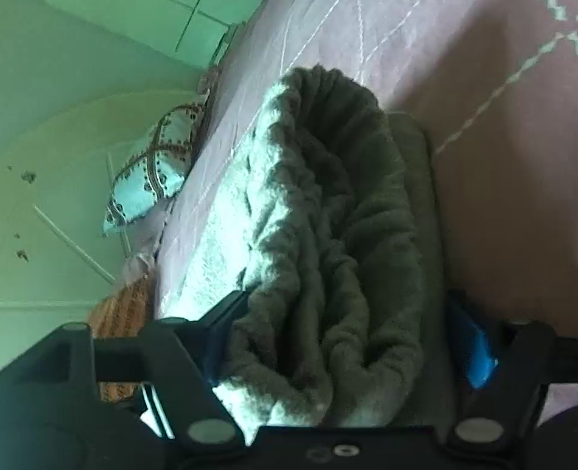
The distance from the camera to the surface at column 81, row 200 exceeds that to the surface at column 448, row 254 by 1300 millimeters.
Relative to the camera, the surface at column 294, row 51 sits at a depth of 467 millimeters.
In camera coordinates, the surface at column 299, row 41 has a depth of 460 millimeters.
The depth of the surface at column 365, row 180 is 151 millimeters.
